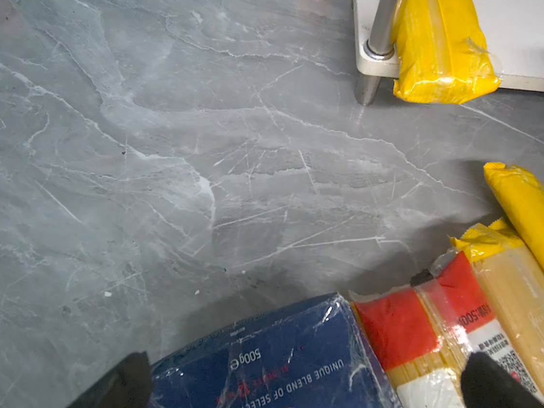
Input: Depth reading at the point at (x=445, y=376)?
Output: 19.1 cm
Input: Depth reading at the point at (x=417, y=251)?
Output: 28.7 cm
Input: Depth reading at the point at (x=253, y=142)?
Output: 33.9 cm
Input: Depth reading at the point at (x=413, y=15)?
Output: 27.5 cm
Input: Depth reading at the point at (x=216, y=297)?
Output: 27.8 cm
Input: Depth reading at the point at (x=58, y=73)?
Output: 38.1 cm
